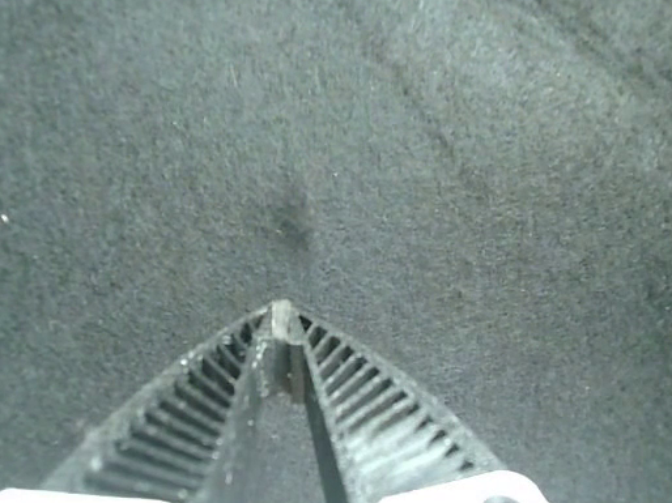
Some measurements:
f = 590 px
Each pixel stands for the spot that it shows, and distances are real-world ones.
Pixel (x=403, y=166) lies at a distance from pixel (x=493, y=46) of about 1.7 inches.
Measured from the camera, the farther of pixel (x=113, y=106) and pixel (x=392, y=379) is pixel (x=113, y=106).
From the viewpoint of this photo, pixel (x=557, y=45) is 6.6 inches away.
From pixel (x=392, y=379) to pixel (x=113, y=106) it is 3.8 inches.
